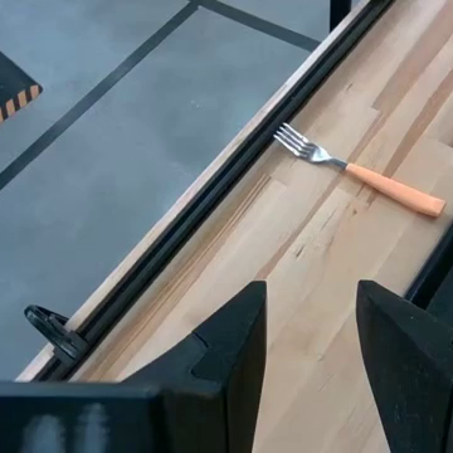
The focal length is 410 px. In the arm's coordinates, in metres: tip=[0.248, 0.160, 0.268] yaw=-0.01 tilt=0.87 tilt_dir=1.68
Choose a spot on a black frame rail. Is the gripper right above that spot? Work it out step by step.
Black frame rail: at (121, 297)
Where the gripper would land: (336, 411)
Offset right in the image ≈ -0.208 m
Offset up in the image ≈ 0.106 m
Image right, in the arm's axes = (cos(yaw), sin(yaw)) = (cos(-0.01), sin(-0.01)) = (1.000, -0.010)
Image up, in the arm's axes = (-sin(yaw), cos(yaw)) = (0.010, 1.000)
Move = offset right × image right + offset up × image up = -0.208 × (1.000, -0.010) + 0.106 × (0.010, 1.000) = (-0.207, 0.108) m
New position = tip + move = (0.248, 0.160) + (-0.207, 0.108) = (0.041, 0.268) m
Distance to move = √((-0.207)² + 0.108²) = 0.233 m
Lined up (within 0.02 m)? 0.233 ≥ 0.02, so no
